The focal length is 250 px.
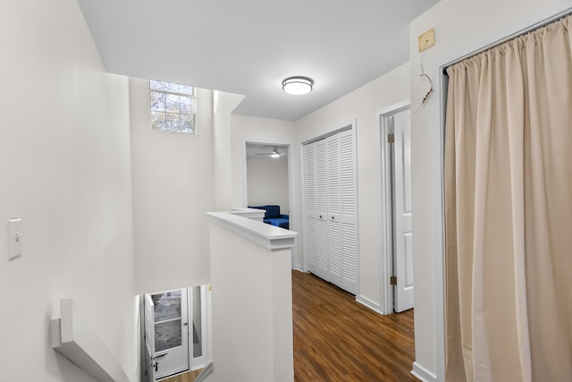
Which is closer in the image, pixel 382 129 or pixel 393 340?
pixel 393 340

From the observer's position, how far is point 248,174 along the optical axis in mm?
6758

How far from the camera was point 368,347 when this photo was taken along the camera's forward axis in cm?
211

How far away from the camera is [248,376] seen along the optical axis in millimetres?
1734

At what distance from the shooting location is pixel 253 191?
683 centimetres

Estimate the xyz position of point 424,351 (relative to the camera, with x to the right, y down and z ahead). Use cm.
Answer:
(95, 109, 171)

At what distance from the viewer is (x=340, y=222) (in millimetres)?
3332

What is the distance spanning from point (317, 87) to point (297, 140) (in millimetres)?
1399

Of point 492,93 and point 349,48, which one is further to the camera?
point 349,48

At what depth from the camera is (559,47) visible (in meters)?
1.09

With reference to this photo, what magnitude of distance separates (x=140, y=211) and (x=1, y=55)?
3.93 m

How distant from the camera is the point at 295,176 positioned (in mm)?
4238

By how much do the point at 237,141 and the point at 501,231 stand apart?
10.8ft

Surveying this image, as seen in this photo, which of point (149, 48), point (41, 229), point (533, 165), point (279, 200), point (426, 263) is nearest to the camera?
point (41, 229)

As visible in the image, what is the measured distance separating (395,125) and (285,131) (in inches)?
77.0

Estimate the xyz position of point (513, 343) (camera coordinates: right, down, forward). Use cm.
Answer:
(110, 74, 122)

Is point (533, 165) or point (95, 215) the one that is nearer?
point (533, 165)

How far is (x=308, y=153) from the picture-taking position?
3.98 metres

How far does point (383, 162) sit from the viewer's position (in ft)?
8.70

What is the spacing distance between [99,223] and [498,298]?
8.57ft

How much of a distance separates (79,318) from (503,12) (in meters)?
2.50

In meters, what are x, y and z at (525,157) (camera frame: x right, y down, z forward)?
(1.14, -0.16, 1.20)

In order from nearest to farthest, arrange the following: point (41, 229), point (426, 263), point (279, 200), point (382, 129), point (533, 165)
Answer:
point (41, 229) < point (533, 165) < point (426, 263) < point (382, 129) < point (279, 200)
